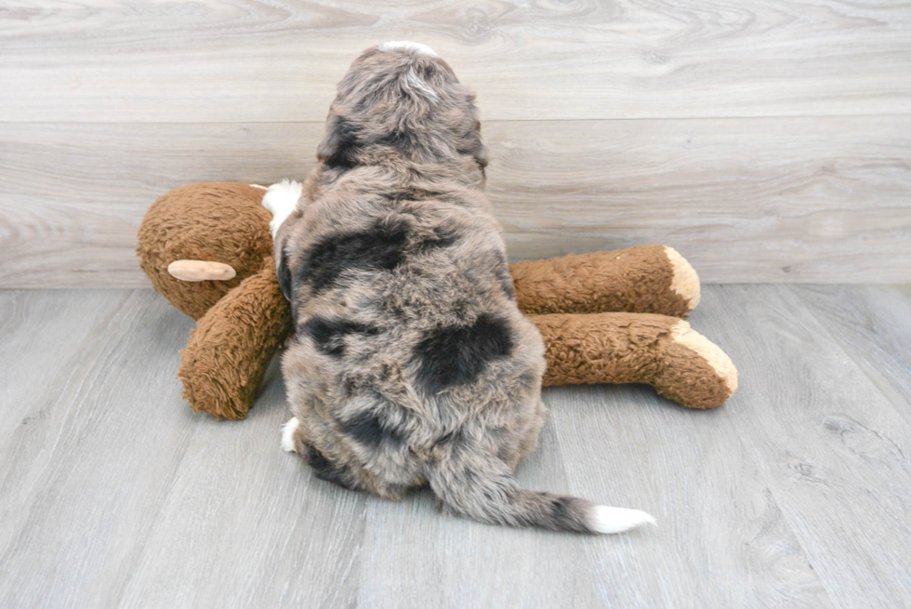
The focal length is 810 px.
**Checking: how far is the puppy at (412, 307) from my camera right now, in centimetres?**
55.4 centimetres

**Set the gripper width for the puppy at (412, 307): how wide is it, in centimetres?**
15.3 centimetres

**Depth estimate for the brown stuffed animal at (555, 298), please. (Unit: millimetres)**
716 millimetres

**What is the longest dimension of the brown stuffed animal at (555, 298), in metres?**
0.498 metres

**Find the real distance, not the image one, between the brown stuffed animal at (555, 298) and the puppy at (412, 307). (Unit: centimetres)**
20.0 centimetres

